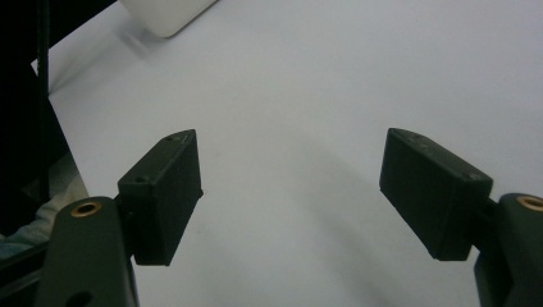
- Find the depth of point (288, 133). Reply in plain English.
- Roughly 8.2 inches from the viewpoint.
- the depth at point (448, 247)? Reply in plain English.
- About 3.0 inches from the camera.
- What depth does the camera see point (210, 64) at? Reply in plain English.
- 11.5 inches.
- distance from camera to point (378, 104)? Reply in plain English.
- It's roughly 7.7 inches from the lens.
